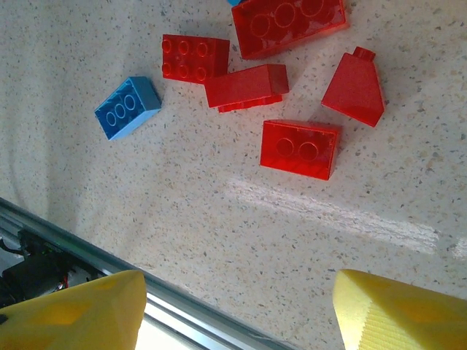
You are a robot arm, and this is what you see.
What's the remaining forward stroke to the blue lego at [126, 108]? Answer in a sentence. The fingertips would draw level with the blue lego at [126, 108] after a forward move of 18.6 centimetres.
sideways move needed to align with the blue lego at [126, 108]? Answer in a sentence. Seen from the wrist camera, the blue lego at [126, 108] is offset from the fingertips by 9.8 centimetres to the left.
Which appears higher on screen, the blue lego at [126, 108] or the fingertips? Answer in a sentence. The blue lego at [126, 108] is higher in the picture.
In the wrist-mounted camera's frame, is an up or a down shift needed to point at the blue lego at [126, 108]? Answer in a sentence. To point straight at the blue lego at [126, 108], the robot's hand shifts in its camera picture up.
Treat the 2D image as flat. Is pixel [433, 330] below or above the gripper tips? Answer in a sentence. Pixel [433, 330] appears below the gripper tips in the 2D image.
